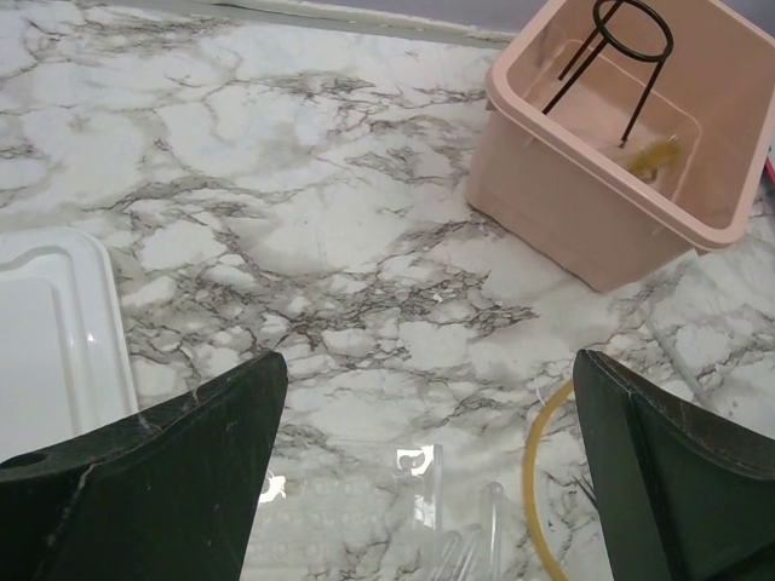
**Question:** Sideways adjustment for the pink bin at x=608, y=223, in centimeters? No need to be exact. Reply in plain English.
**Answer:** Maybe 12 cm right.

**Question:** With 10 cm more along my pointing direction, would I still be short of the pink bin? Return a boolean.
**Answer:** true

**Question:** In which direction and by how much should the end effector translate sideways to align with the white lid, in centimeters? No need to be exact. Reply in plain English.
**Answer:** That's 26 cm left.

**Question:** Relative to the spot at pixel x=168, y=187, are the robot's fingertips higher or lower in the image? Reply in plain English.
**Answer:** The robot's fingertips are lower in the image.

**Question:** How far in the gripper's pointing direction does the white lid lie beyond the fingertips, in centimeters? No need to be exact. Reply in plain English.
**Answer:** It's 10 cm.

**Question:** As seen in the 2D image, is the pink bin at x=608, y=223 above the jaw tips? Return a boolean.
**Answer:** True.

